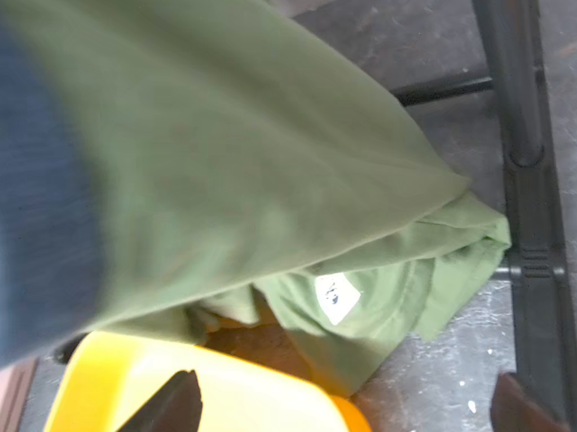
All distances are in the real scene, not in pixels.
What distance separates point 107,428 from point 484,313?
16.53 inches

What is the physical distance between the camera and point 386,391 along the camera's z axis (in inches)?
12.44

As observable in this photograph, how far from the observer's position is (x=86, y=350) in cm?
44.8

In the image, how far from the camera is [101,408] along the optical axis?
473 millimetres

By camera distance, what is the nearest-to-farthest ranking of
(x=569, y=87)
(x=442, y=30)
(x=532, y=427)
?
1. (x=532, y=427)
2. (x=569, y=87)
3. (x=442, y=30)

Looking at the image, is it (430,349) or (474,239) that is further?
(430,349)

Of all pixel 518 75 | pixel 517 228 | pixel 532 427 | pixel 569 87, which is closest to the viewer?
pixel 532 427

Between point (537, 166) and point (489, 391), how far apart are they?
0.16 metres

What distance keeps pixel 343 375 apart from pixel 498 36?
27.0 cm

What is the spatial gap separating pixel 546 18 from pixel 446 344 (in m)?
0.30

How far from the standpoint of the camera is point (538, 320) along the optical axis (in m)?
0.23

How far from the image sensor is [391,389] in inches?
12.33

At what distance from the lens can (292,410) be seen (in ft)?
1.16

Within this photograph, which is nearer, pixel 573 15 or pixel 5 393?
pixel 573 15

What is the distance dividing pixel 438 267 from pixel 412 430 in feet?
0.38

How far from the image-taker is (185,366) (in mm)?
435

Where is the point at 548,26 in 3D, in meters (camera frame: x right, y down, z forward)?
(0.246, -0.168, 0.309)

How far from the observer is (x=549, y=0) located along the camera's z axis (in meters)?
0.31

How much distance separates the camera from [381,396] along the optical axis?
0.32m

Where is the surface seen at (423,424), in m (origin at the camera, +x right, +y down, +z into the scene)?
(0.104, 0.146, 0.291)

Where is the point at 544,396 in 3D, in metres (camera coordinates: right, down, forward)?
(0.058, 0.038, 0.082)

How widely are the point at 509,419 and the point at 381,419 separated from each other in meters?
0.25
